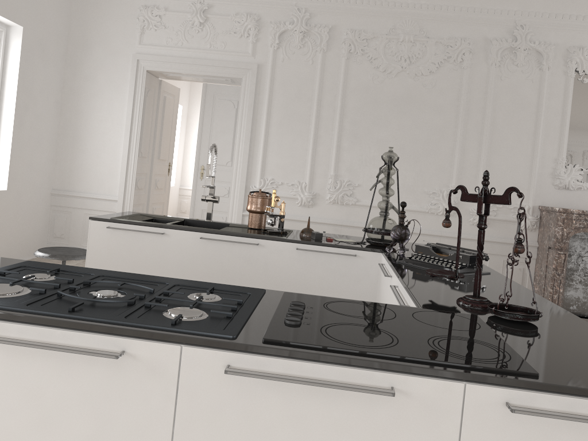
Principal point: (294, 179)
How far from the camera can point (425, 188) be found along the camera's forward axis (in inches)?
236

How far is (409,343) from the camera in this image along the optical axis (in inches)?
49.6

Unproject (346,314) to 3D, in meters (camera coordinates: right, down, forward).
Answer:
(0.15, 0.39, 1.47)

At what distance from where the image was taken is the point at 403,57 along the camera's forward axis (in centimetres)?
600

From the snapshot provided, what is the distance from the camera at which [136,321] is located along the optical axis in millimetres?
1215

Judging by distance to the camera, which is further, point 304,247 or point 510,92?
point 510,92

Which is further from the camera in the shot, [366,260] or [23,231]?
[23,231]

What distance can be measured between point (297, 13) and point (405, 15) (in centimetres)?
127

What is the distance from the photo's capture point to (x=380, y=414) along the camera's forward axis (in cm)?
112

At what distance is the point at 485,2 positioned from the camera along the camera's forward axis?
5.91m

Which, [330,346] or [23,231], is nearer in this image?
[330,346]

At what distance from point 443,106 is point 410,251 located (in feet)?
10.6

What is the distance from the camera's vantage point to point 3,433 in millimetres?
1187

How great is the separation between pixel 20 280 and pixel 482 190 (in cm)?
153

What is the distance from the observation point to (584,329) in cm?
161

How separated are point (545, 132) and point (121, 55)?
5171 millimetres

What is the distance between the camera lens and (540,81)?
5.89 m

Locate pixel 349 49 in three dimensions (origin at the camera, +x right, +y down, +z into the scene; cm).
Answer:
(66, -156, 605)

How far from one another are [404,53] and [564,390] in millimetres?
5326

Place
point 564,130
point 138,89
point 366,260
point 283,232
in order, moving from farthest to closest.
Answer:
1. point 138,89
2. point 564,130
3. point 283,232
4. point 366,260

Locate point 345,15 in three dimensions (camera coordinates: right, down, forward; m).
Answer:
(0.62, -1.96, 6.07)

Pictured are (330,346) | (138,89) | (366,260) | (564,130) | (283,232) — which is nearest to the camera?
(330,346)

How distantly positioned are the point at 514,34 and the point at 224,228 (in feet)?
14.3
